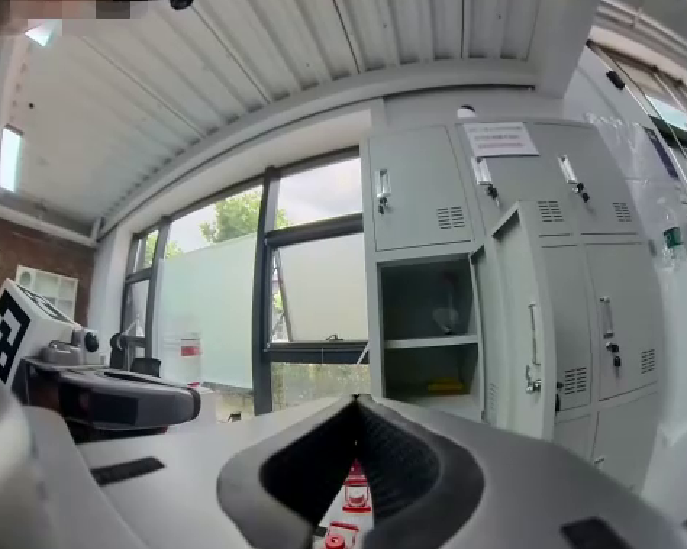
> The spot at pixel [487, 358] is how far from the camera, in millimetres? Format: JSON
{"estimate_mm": 416}
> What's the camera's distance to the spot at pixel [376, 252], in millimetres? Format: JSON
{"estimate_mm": 575}
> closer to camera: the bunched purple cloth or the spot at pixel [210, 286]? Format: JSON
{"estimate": null}
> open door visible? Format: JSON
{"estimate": true}
